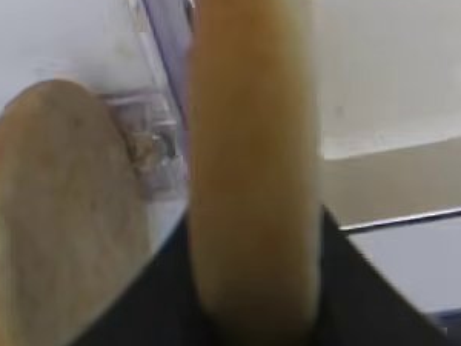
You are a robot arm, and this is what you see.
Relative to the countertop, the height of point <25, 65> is 0.0 inches.
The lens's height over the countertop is 7.8 inches.
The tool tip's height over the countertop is 4.1 inches.
